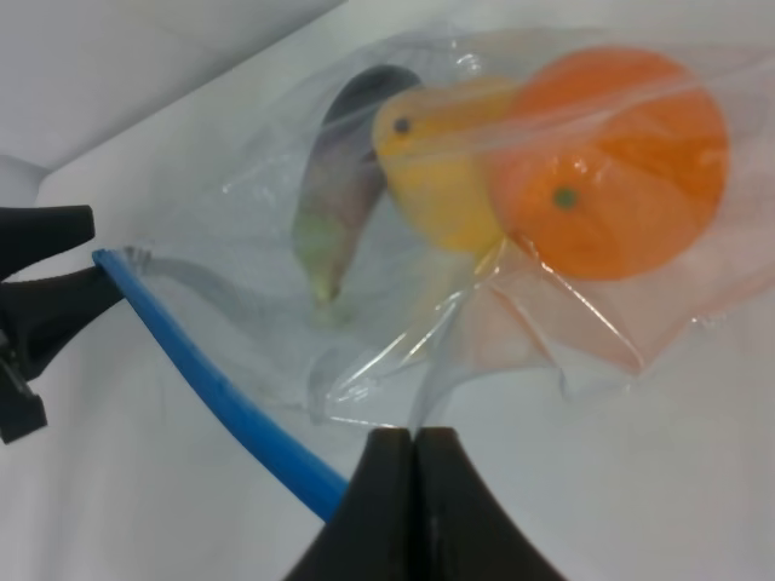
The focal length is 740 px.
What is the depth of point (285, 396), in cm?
40.7
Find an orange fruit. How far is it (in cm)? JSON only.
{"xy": [609, 184], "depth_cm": 28.6}
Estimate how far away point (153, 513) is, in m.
0.497
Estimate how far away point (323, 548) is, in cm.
8.2
